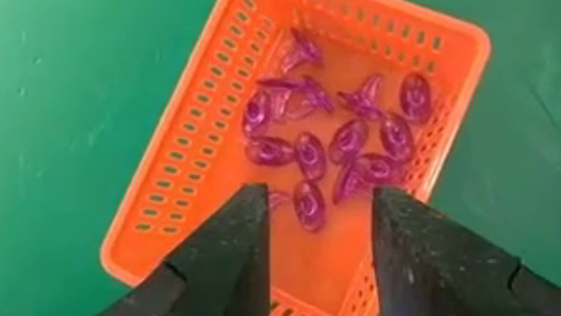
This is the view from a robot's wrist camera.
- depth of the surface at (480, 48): 238 mm
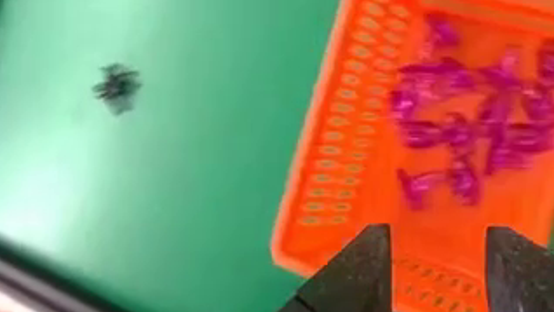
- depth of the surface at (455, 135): 274 mm
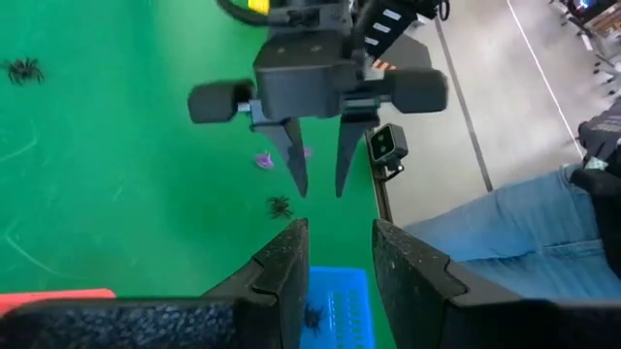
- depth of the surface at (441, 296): 60 mm
